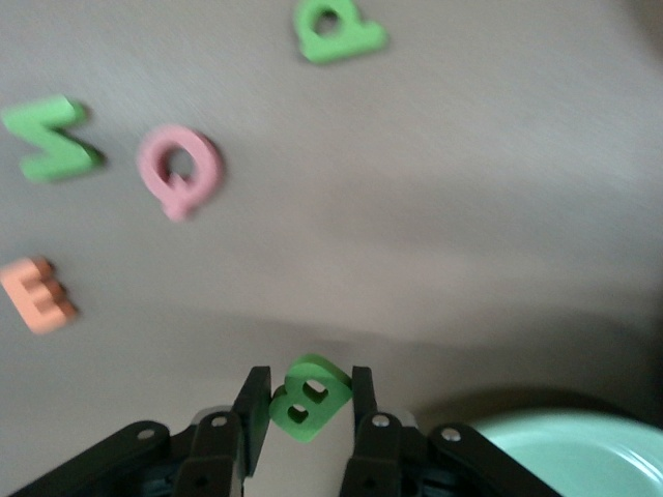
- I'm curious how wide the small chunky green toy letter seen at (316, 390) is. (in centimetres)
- 3.2 centimeters.
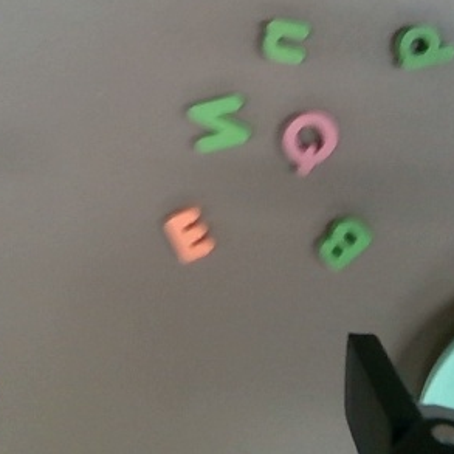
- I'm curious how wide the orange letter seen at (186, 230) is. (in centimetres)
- 2.5 centimeters.
